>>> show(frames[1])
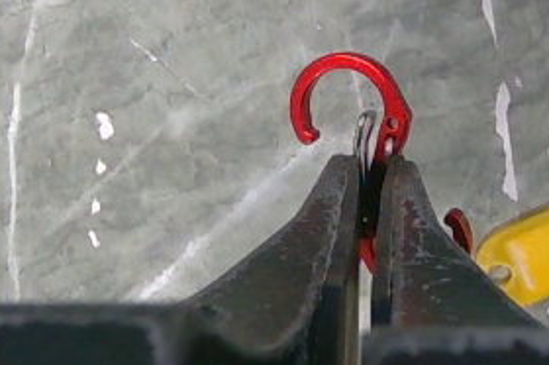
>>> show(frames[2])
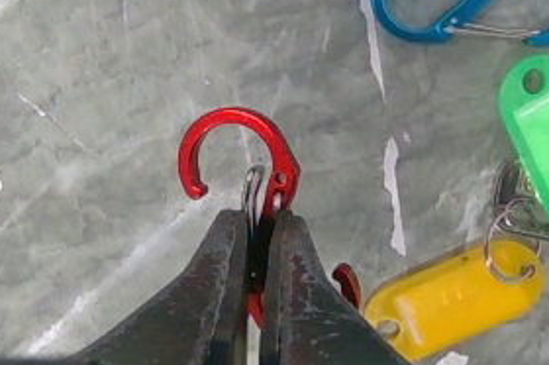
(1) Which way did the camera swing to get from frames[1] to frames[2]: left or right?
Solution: right
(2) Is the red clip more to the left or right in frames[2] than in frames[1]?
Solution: left
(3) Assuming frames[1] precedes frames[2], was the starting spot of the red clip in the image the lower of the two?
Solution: no
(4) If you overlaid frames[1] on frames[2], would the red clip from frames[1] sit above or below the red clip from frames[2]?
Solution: above
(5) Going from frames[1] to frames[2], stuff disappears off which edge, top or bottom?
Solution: bottom
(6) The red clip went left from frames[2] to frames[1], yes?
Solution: no
